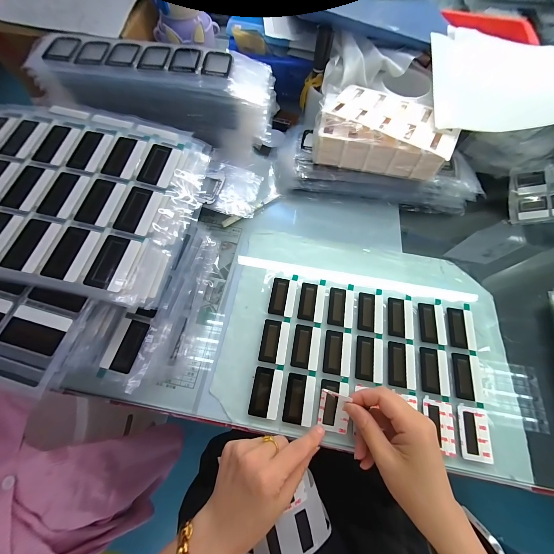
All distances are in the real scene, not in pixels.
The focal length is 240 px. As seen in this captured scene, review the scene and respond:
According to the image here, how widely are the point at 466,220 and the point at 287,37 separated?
142.6 centimetres

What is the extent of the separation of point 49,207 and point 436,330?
48.5 centimetres

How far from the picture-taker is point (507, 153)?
0.368m

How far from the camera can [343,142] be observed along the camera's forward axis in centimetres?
33.5

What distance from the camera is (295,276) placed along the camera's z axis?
1.145 feet

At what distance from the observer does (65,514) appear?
0.398 meters

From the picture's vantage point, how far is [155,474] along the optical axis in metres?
0.558

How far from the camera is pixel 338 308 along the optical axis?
0.330 metres

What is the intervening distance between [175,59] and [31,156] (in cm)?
21.4

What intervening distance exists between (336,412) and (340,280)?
0.172 m

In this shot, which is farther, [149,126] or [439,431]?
[149,126]

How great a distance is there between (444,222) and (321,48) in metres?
1.465

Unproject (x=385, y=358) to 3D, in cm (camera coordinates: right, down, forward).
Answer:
(14.0, 10.5, 30.6)

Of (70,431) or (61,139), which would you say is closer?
(61,139)

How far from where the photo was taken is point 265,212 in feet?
1.302

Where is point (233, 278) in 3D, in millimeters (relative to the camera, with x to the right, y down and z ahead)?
(-65, 2, 353)

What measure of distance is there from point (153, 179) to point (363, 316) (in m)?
0.310

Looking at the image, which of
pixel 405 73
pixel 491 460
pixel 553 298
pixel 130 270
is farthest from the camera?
pixel 405 73

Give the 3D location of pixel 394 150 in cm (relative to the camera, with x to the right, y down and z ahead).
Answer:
(16.3, -17.5, 32.9)

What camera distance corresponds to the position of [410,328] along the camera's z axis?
0.321m

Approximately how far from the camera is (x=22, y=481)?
371 millimetres

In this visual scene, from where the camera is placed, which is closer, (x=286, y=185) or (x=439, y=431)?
(x=439, y=431)

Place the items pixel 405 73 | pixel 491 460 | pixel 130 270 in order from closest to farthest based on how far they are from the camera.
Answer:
pixel 130 270, pixel 491 460, pixel 405 73
